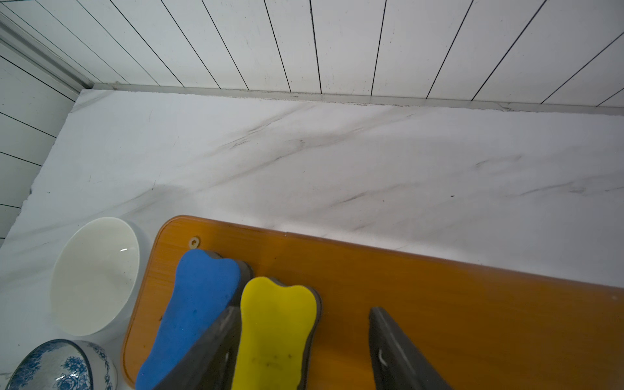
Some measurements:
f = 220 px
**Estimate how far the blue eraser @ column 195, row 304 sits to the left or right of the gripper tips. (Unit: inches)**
I'd say 2.2 in to the left.

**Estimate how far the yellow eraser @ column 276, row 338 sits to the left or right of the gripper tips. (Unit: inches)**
I'd say 0.5 in to the left.

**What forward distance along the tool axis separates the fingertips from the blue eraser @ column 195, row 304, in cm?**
Roughly 1.5 cm ahead of the tips.

